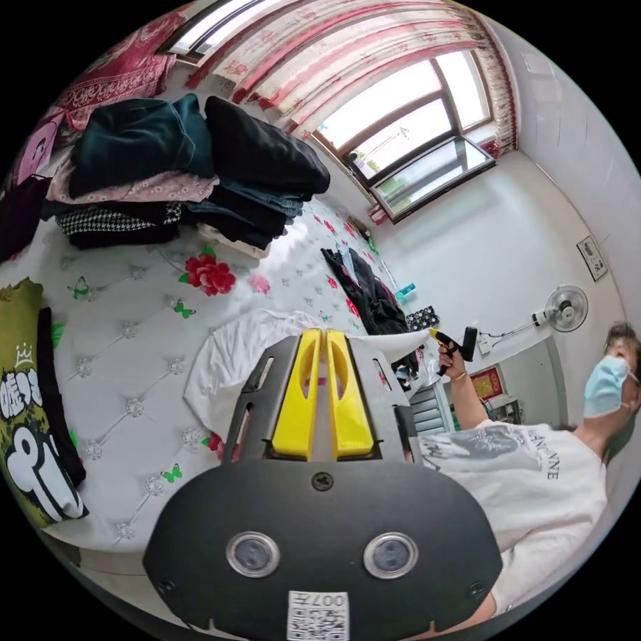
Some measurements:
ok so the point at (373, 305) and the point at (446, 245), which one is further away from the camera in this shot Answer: point at (446, 245)
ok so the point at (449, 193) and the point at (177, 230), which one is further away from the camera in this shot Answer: point at (449, 193)
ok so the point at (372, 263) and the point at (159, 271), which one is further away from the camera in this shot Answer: point at (372, 263)
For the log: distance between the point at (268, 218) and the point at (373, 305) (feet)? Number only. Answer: 3
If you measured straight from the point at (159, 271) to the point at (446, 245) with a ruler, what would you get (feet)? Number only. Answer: 10
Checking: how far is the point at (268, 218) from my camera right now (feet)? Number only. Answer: 2
